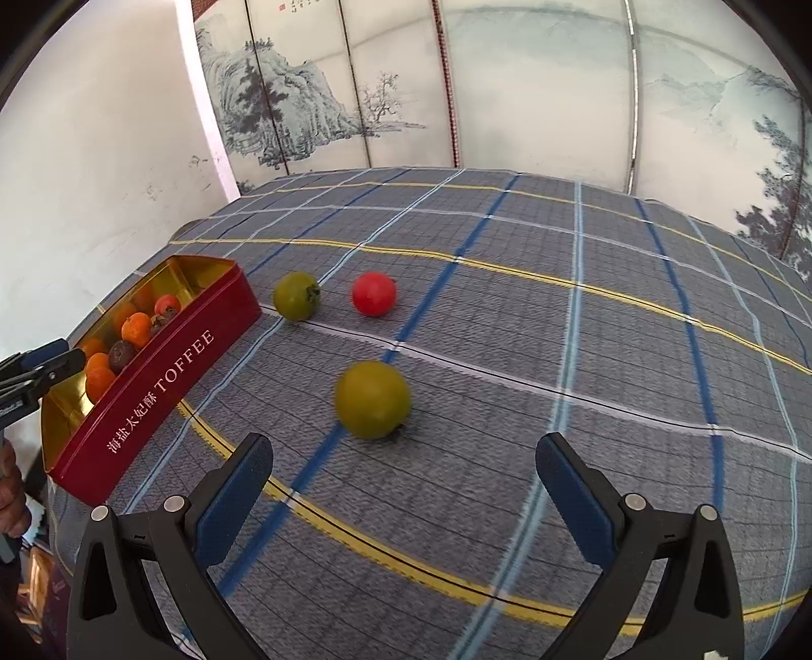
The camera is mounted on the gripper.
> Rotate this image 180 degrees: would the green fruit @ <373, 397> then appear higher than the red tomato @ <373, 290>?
yes
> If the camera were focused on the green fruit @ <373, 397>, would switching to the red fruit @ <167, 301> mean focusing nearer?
no
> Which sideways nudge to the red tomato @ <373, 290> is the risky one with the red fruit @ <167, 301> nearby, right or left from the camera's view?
left
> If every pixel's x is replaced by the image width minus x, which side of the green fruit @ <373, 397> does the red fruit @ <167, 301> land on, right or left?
right
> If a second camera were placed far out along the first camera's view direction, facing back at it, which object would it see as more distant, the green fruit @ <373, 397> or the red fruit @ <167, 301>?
the green fruit
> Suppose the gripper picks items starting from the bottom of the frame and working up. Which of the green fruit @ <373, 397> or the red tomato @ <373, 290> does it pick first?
the green fruit
